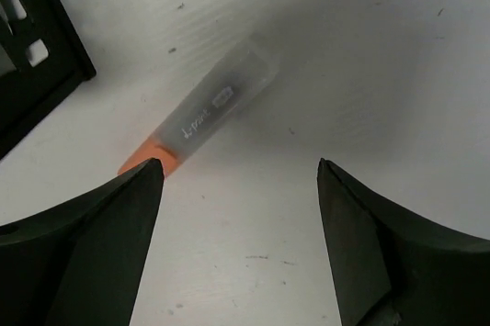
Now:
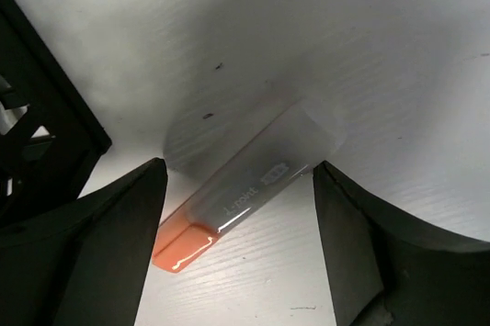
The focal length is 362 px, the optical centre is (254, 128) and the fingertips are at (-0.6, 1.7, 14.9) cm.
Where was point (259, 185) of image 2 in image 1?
[211, 108]
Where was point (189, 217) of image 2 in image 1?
[155, 140]
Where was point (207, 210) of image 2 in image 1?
[169, 133]
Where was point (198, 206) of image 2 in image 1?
[162, 130]
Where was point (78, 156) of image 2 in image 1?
[63, 77]
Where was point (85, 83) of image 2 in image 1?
[77, 16]
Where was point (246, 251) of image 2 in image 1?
[205, 187]
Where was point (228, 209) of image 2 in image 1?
[186, 131]
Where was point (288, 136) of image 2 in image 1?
[235, 68]
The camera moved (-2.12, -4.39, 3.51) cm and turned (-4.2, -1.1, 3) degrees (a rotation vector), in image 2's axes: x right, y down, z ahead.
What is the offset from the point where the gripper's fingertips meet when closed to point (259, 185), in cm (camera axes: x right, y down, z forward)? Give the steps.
In image 1: (211, 108)
Lens distortion: small
With the camera's turn undone = (211, 108) rotated by (4.2, 1.1, -3) degrees = (216, 83)
Parallax in y = 83 − 185 = -102 px
Pixels from centre = 83 − 128 = -45 px
Depth = (focal length × move down − pixels from centre × move ahead) / parallax = (362 × (-4.39) − (-45) × 3.51) / (-102) = (-1589.18 − (-157.95)) / (-102) = -1431.23 / (-102) = 14.0 cm
Right of the camera = (x − centre x) × depth / focal length = (259 − 254) × 14.0 / 362 = 0.2 cm
Down from the camera = (y − centre y) × depth / focal length = (185 − 128) × 14.0 / 362 = 2.2 cm
From the fingertips = (right, down, depth) − fingertips = (0.2, 2.2, 14.0) − (-0.6, 1.7, 14.9) = (0.8, 0.5, -0.9) cm
Between the fingers? yes
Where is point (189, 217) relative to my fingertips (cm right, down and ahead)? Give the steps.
In image 1: (155, 140)
Lens distortion: small
With the camera's turn undone = (155, 140) rotated by (4.2, 1.1, -3) degrees = (163, 118)
Parallax in y = 118 − 217 = -99 px
Pixels from centre = 118 − 128 = -10 px
Depth = (focal length × move down − pixels from centre × move ahead) / parallax = (362 × (-4.39) − (-10) × 3.51) / (-99) = (-1589.18 − (-35.1)) / (-99) = -1554.08 / (-99) = 15.7 cm
Right of the camera = (x − centre x) × depth / focal length = (189 − 254) × 15.7 / 362 = -2.8 cm
Down from the camera = (y − centre y) × depth / focal length = (217 − 128) × 15.7 / 362 = 3.9 cm
From the fingertips = (right, down, depth) − fingertips = (-2.8, 3.9, 15.7) − (-0.6, 1.7, 14.9) = (-2.2, 2.2, 0.8) cm
Between the fingers? no
